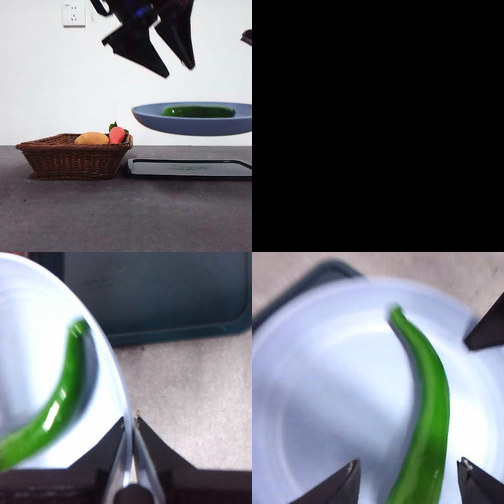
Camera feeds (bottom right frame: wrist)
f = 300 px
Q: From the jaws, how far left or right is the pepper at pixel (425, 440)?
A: Right: 1.1 centimeters.
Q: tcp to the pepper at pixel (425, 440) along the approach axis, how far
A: About 8.3 centimeters.
